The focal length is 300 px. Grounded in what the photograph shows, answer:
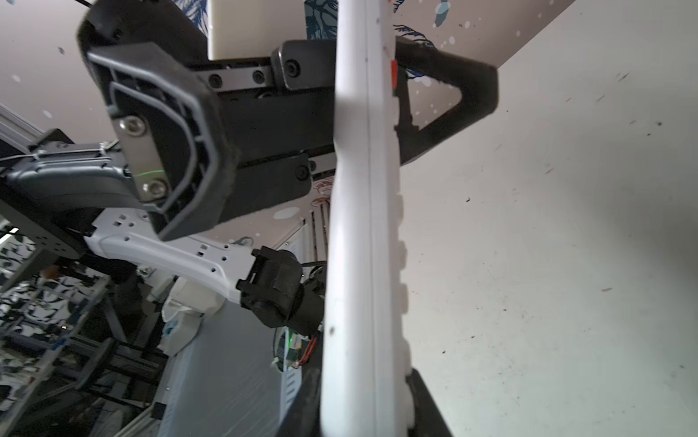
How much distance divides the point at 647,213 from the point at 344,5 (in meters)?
0.339

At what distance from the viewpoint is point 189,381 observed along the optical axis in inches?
26.88

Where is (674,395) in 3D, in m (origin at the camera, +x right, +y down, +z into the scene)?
(0.227, 0.115, 0.200)

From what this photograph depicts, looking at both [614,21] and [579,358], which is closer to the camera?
[579,358]

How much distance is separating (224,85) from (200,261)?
315 mm

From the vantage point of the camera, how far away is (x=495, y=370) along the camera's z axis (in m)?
0.286

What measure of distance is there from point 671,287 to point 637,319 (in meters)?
0.036

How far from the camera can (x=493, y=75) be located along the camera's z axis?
109mm

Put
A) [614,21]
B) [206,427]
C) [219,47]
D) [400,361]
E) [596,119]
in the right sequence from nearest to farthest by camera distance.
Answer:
[400,361], [219,47], [596,119], [614,21], [206,427]

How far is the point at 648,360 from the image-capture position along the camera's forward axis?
21.7 cm

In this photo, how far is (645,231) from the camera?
26.2cm

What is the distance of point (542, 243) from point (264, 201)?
1.023ft

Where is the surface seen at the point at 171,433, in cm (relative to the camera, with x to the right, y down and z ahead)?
(-34.4, 39.0, 60.8)

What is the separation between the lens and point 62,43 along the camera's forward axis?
527 mm

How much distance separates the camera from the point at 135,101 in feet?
0.343

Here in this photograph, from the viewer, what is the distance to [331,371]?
0.219 feet

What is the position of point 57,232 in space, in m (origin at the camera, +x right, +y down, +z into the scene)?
(-0.324, 0.014, 0.350)

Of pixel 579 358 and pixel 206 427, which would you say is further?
pixel 206 427

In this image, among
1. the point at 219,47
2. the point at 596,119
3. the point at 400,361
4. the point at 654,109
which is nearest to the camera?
the point at 400,361

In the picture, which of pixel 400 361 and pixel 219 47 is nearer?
pixel 400 361

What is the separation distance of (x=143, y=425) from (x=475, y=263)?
0.783 m

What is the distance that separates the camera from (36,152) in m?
0.333

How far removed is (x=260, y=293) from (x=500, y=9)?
26.10 inches
